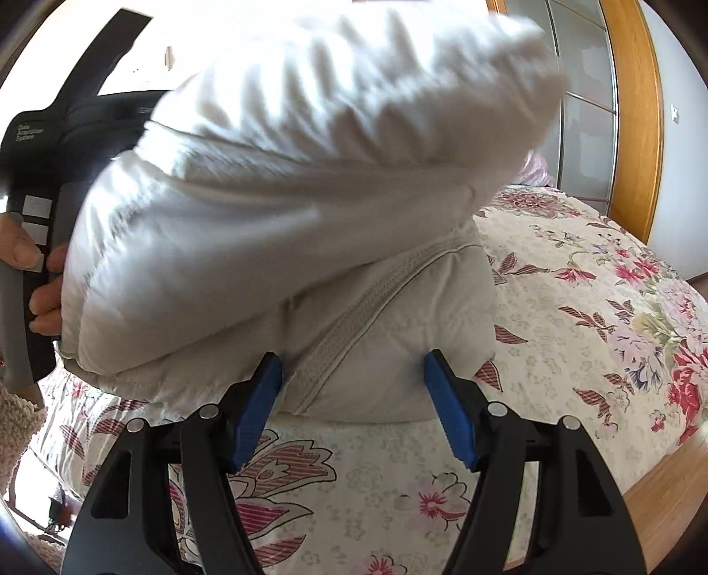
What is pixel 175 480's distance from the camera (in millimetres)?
94

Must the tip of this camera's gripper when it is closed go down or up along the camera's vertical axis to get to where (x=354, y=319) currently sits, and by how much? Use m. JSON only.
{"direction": "up", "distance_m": 0.023}

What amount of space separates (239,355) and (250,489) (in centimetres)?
6.7

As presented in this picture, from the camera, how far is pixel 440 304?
11.8cm

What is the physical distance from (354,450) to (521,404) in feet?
0.292

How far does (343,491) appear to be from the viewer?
0.095m

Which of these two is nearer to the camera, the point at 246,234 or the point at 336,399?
the point at 246,234

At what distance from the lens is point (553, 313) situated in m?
0.161

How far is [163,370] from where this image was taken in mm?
109

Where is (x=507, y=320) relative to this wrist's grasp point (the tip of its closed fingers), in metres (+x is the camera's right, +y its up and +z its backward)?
(0.106, 0.014, -0.037)

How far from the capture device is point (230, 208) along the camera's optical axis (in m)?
0.075

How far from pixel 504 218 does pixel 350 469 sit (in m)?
0.334

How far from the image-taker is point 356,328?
0.113m

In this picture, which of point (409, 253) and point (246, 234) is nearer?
point (246, 234)

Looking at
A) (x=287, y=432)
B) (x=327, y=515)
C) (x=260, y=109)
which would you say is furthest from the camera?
(x=287, y=432)

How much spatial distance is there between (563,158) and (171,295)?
141.9 cm

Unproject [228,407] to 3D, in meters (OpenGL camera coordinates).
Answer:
(-0.040, -0.039, -0.076)

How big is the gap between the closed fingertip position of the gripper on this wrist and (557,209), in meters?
0.422

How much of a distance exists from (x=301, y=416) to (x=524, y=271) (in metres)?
0.214

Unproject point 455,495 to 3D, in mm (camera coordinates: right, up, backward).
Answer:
(44, -90, -86)

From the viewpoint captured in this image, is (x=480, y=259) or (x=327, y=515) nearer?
(x=327, y=515)

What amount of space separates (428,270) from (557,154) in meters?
1.292

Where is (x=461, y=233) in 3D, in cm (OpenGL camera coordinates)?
(5.6, 2.8, -13.0)

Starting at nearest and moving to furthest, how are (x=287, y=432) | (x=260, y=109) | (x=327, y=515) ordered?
(x=260, y=109) → (x=327, y=515) → (x=287, y=432)

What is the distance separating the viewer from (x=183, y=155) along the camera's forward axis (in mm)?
67

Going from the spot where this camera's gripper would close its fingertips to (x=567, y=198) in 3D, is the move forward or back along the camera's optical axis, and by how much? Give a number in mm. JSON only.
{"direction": "forward", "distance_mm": 260}

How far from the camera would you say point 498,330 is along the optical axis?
160 mm
